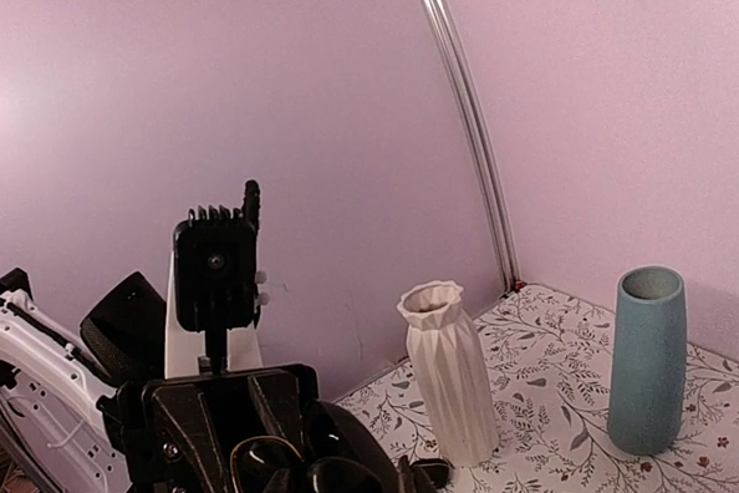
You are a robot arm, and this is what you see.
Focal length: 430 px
Seen from the wrist camera, should the robot steer its gripper right or left to retreat from the white vase?
[a] left [b] right
Answer: [a]
If the white vase were slid right in the camera's view with the gripper held still, would the two get closer?
[a] no [b] yes
Answer: [a]
If this were one lens of a stereo pair, which would show the smaller disparity between left and right images: the white vase or the black lid?
[a] the white vase [b] the black lid
Answer: [a]
